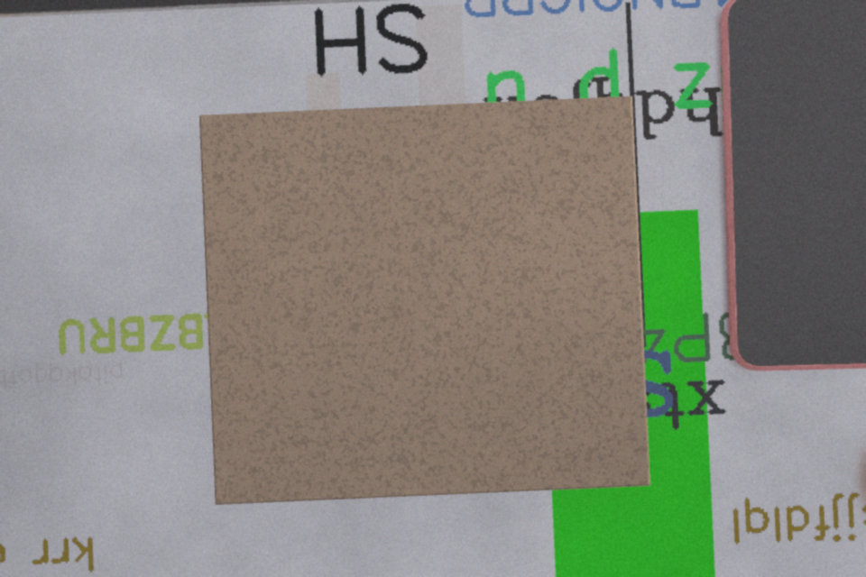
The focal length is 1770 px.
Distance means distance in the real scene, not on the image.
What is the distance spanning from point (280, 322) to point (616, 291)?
0.421ft

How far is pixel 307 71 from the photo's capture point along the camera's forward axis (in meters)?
0.72

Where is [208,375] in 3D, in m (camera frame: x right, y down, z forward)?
(-0.092, 0.036, 0.723)

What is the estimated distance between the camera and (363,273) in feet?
2.21

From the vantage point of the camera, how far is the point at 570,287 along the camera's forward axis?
0.67 metres

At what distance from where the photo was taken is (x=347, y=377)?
26.46 inches

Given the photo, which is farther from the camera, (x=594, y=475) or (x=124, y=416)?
(x=124, y=416)

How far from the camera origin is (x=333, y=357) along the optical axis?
672 mm

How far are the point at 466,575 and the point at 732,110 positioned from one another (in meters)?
0.22

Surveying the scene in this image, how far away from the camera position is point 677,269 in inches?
28.49

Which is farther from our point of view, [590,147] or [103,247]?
[103,247]

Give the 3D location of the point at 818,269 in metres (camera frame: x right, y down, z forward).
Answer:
(0.156, -0.008, 0.715)

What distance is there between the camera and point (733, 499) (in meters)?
0.72

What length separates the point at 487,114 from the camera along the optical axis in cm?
67.4

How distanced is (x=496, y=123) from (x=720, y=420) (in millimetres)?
157

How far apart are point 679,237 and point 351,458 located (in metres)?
0.17
